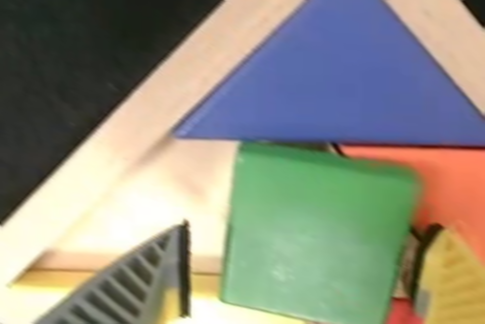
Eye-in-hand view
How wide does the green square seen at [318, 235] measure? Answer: around 41mm
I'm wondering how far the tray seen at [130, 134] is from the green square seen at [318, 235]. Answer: around 51mm
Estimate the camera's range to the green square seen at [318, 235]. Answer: around 135mm
